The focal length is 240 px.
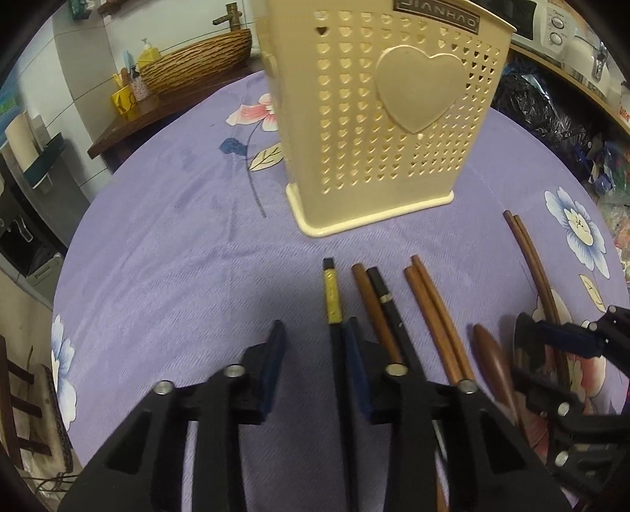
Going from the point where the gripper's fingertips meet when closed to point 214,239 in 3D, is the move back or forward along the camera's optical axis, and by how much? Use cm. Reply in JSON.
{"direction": "forward", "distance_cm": 3.2}

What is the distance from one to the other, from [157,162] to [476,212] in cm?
35.1

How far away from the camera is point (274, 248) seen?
156 millimetres

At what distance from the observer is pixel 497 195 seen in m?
0.178

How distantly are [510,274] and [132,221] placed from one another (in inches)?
12.95

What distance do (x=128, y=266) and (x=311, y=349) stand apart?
16.2 cm

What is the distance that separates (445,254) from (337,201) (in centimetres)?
8.2

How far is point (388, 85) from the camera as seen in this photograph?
0.265ft

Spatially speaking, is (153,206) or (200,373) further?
(153,206)

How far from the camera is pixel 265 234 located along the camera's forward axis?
0.162m

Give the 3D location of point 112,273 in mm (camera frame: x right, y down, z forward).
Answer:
(-176, 8, 153)

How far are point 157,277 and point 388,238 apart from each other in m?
0.167

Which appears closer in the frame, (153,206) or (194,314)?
(194,314)

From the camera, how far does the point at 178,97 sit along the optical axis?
0.461m

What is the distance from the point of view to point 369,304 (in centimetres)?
12.9

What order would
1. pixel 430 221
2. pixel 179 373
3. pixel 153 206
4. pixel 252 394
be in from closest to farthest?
pixel 252 394 → pixel 179 373 → pixel 430 221 → pixel 153 206

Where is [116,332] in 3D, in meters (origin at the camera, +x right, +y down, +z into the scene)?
(-0.145, 0.050, 0.126)

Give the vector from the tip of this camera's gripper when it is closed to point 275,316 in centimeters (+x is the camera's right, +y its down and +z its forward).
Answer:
(-2.2, -0.6, 0.2)

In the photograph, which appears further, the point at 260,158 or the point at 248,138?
the point at 248,138

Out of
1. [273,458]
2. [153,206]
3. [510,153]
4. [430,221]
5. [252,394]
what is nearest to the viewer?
[252,394]

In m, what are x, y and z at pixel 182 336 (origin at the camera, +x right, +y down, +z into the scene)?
(-0.081, 0.044, 0.126)

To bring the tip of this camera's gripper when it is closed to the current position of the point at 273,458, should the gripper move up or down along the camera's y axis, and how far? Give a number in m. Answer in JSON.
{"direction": "down", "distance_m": 0.063}

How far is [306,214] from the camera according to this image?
150 millimetres

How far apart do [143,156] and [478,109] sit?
38.4 cm

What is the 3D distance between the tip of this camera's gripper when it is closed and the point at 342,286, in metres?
0.028

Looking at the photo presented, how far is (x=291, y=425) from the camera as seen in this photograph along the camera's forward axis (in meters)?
0.101

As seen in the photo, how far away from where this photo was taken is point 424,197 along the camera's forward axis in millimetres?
163
